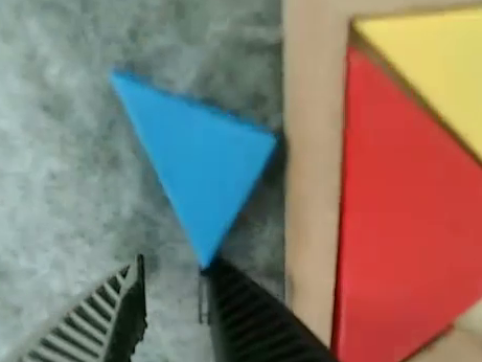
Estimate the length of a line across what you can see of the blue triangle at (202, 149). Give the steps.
Actual span: about 2.3 cm
Endpoints: (156, 172), (254, 124)
Apparent span = sqrt((254 - 156)^2 + (172 - 124)^2) = 109 px
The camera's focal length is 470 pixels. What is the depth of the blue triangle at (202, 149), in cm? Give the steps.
Distance from the camera = focal length * actual span / apparent span = 470 * 2.3 / 109 = 9.9 cm
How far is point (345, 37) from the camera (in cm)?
9.1
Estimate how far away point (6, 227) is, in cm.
11.7
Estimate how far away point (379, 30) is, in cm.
9.0
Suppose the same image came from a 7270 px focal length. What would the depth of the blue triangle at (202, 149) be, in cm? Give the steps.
Distance from the camera = focal length * actual span / apparent span = 7270 * 2.3 / 109 = 153.4 cm
